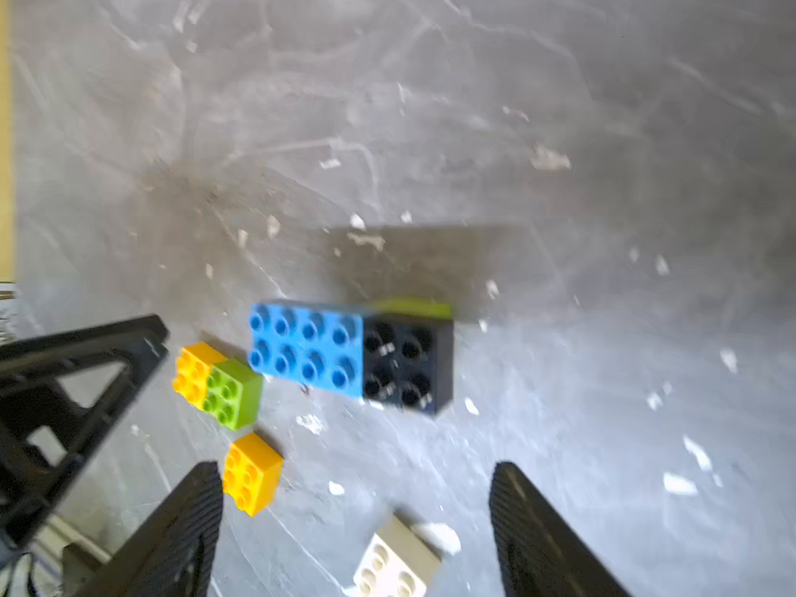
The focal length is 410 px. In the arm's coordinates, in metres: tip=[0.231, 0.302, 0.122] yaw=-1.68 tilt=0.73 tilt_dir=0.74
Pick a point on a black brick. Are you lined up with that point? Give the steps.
Black brick: pixel (408, 367)
Spot straight below the gripper: (453, 396)
Gap right in the picture ≈ -0.013 m
Gap up in the picture ≈ 0.011 m
Picture right, in the arm's axes = (cos(yaw), sin(yaw)) = (cos(-1.68), sin(-1.68)) = (-0.109, -0.994)
Picture up, in the arm's axes = (-sin(yaw), cos(yaw)) = (0.994, -0.109)
Move = gap right * picture right + gap up * picture up = -0.013 * (-0.109, -0.994) + 0.011 * (0.994, -0.109) = (0.012, 0.012) m
Target = tip + move = (0.231, 0.302) + (0.012, 0.012) = (0.243, 0.314) m
Distance to move = sqrt(0.012^2 + 0.012^2) = 0.017 m
Lined up (within 0.02 m)? 0.017 < 0.02, so yes
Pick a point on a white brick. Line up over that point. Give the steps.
White brick: pixel (394, 570)
Spot straight below the gripper: (453, 396)
Gap right in the picture ≈ -0.038 m
Gap up in the picture ≈ -0.095 m
Picture right, in the arm's axes = (cos(yaw), sin(yaw)) = (cos(-1.68), sin(-1.68)) = (-0.109, -0.994)
Picture up, in the arm's axes = (-sin(yaw), cos(yaw)) = (0.994, -0.109)
Move = gap right * picture right + gap up * picture up = -0.038 * (-0.109, -0.994) + (-0.095) * (0.994, -0.109) = (-0.090, 0.048) m
Target = tip + move = (0.231, 0.302) + (-0.090, 0.048) = (0.141, 0.350) m
Distance to move = sqrt((-0.090)^2 + 0.048^2) = 0.102 m
Lined up to begin with (within 0.02 m)? 0.102 >= 0.02, so no
